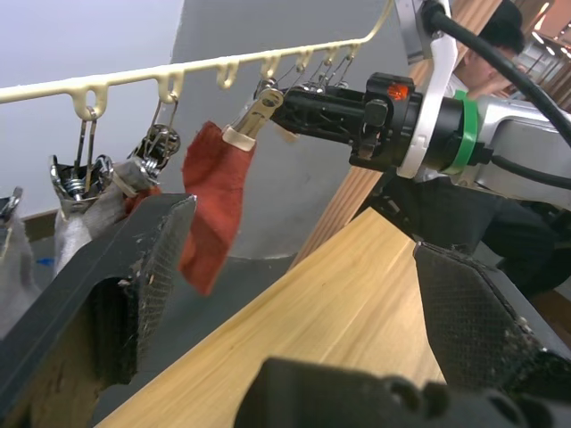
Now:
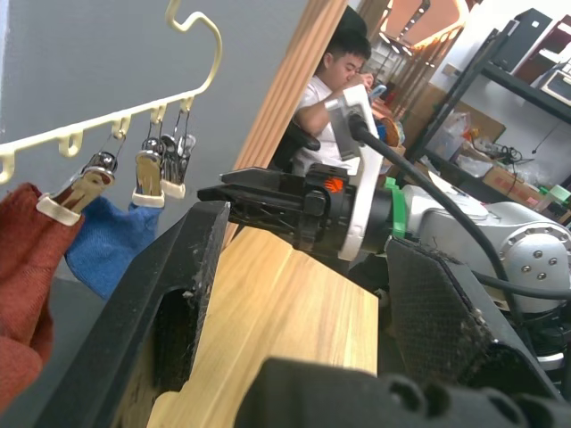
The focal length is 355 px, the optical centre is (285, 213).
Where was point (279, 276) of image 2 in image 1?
[394, 264]
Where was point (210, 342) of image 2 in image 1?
[321, 308]
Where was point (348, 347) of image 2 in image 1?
hidden
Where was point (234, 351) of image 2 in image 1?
[343, 322]
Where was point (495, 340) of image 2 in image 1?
on the gripper
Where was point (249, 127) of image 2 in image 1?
hidden
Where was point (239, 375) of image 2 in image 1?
[347, 345]
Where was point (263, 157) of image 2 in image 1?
hidden
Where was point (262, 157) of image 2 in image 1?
hidden
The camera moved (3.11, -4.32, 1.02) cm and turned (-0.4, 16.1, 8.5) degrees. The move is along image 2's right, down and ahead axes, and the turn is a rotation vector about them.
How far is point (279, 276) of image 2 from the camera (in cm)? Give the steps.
In image 1: (394, 264)
Lens distortion: small
Without the rotation = (394, 264) rotated by (0.4, -16.1, -8.5) degrees = (297, 250)
Parallax in y = 250 − 276 = -26 px
Pixels from centre = 250 − 213 = 37 px
Depth = (focal length × move down − pixels from centre × move ahead) / parallax = (355 × (-4.32) − 37 × 1.02) / (-26) = (-1533.6 − 37.74) / (-26) = -1571.34 / (-26) = 60.4 cm
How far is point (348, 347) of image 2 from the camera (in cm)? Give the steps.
In image 1: hidden, so can't triangulate
Estimated depth ≈ 51.2 cm
